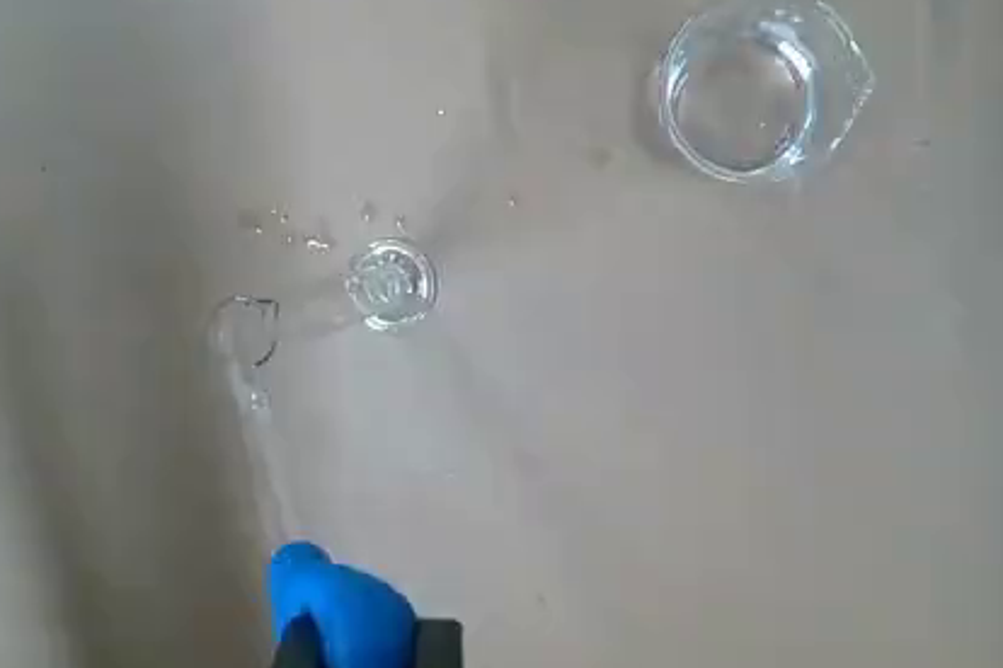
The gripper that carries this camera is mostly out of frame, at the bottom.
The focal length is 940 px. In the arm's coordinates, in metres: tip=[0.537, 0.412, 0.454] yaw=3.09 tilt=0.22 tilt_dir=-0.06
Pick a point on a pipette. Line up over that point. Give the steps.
Pipette: at (335, 635)
Going straight down, the gripper lands at: (378, 664)
Error right in the picture ≈ -0.003 m
Error up in the picture ≈ 0.012 m
Picture right, in the arm's axes = (cos(yaw), sin(yaw)) = (cos(3.09), sin(3.09)) = (-0.999, 0.052)
Picture up, in the arm's axes = (-sin(yaw), cos(yaw)) = (-0.052, -0.999)
Move = error right × picture right + error up × picture up = -0.003 × (-0.999, 0.052) + 0.012 × (-0.052, -0.999) = (0.002, -0.012) m
Target = tip + move = (0.537, 0.412) + (0.002, -0.012) = (0.539, 0.400) m
Length of the move = √(0.002² + (-0.012)²) = 0.012 m
Lined up already (within 0.02 m)? 0.012 < 0.02, so yes
